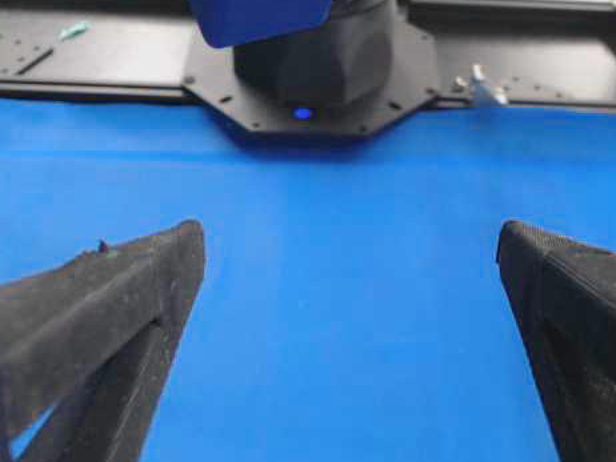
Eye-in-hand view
farther of the black frame rail near (566, 27) and the spot at pixel (191, 95): The black frame rail near (566, 27).
farther of the spot at pixel (448, 112) and the spot at pixel (406, 444): The spot at pixel (448, 112).
farther of the spot at pixel (224, 288) and the spot at pixel (446, 69): The spot at pixel (446, 69).
farther of the spot at pixel (311, 270) and the spot at pixel (107, 425): The spot at pixel (311, 270).
spatial distance the spot at pixel (311, 270) to the black frame rail near (566, 27): 400 mm.
dist the spot at pixel (446, 69) to the spot at pixel (224, 288): 307 mm.
